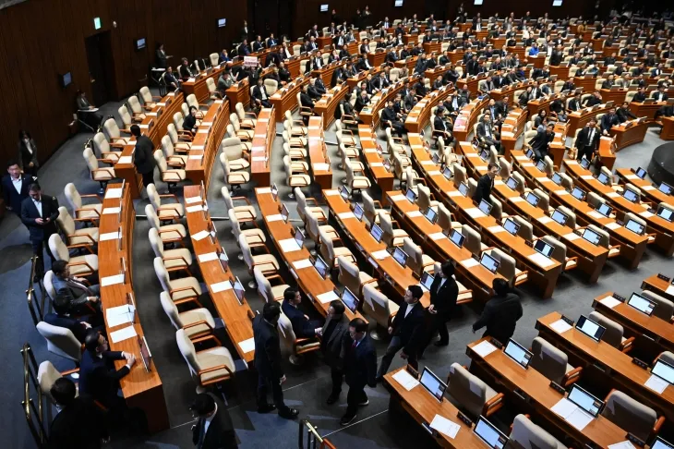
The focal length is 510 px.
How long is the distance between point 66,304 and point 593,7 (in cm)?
3599

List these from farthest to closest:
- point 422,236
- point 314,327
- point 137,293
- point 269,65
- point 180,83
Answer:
point 269,65 > point 180,83 > point 422,236 > point 137,293 > point 314,327

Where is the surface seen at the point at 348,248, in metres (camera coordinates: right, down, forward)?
(0.20, 0.42, 9.02)

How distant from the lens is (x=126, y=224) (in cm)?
802

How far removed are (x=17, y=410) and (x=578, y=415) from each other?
5.74m

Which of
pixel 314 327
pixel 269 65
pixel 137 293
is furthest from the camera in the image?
pixel 269 65

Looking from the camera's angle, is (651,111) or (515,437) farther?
(651,111)

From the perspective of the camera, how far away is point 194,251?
24.5ft

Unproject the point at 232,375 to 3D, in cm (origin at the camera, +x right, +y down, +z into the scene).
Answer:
(-113, 162, 548)

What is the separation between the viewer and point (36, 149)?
10336mm

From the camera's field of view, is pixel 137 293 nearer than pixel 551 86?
Yes

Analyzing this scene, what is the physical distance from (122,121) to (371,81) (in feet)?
27.5

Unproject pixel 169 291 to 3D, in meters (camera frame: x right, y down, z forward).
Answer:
(-2.11, 0.84, 6.44)

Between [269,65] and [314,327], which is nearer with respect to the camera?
[314,327]

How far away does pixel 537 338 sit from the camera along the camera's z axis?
19.6 feet

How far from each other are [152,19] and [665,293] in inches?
611

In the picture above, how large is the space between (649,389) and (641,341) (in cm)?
142

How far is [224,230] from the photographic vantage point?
29.8 feet

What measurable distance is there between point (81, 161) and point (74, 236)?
4.17m

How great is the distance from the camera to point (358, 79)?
1786 centimetres

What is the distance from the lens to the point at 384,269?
7.38 m

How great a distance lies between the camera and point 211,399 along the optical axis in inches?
160

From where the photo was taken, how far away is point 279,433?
17.5 ft
